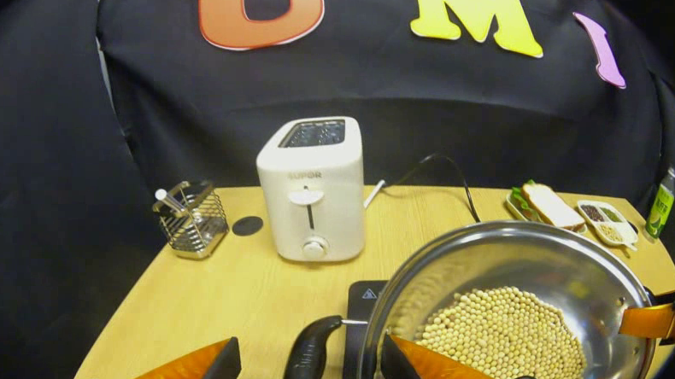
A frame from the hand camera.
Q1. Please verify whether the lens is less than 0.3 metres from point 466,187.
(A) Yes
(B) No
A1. (B) No

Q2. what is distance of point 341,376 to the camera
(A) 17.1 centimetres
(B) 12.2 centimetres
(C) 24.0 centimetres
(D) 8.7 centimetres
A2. (A) 17.1 centimetres

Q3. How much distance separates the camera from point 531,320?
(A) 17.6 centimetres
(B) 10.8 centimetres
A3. (A) 17.6 centimetres

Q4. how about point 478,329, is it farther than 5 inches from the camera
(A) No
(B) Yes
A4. (B) Yes

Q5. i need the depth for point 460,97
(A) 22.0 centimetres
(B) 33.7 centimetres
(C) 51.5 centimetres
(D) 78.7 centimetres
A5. (C) 51.5 centimetres

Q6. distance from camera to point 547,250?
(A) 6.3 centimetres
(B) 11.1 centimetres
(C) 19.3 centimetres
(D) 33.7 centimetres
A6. (C) 19.3 centimetres

